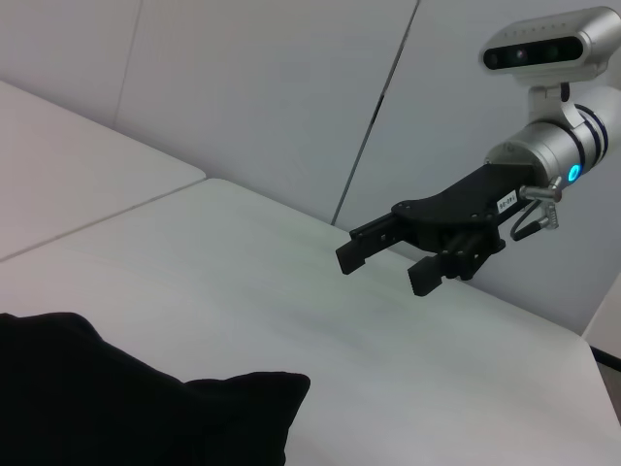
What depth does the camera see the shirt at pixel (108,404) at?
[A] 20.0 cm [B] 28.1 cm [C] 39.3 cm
C
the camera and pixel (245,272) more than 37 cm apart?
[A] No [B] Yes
B
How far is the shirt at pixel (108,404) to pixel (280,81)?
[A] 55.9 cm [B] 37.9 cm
A
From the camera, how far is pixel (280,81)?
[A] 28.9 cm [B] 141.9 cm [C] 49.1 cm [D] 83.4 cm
D
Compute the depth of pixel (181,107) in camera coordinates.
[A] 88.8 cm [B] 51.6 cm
A
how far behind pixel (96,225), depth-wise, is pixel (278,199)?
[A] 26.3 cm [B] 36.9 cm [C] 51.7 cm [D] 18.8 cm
A
